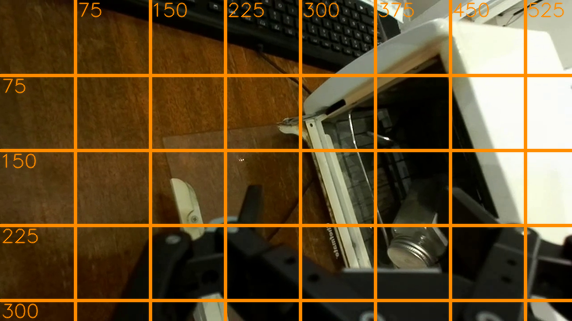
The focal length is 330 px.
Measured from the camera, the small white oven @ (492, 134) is 0.236 m away.
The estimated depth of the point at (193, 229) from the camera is 0.270 m.
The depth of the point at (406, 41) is 0.263 m.
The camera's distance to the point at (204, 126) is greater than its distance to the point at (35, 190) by 0.086 m.
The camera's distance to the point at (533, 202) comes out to 0.238 m.
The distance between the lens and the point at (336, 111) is 0.356 m.
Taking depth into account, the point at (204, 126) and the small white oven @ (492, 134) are 0.254 m apart.
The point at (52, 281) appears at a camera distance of 0.244 m.
